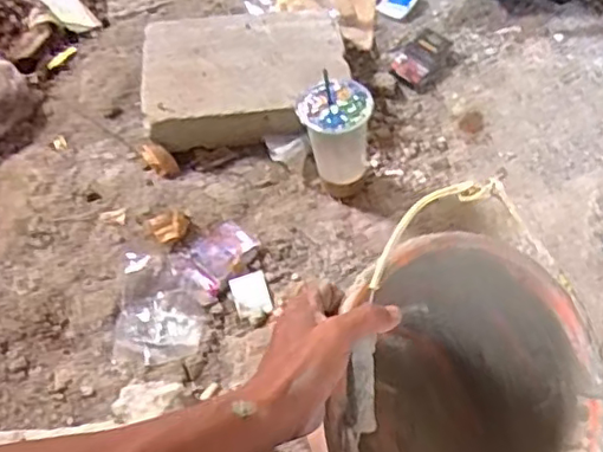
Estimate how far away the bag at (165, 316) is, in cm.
86.6
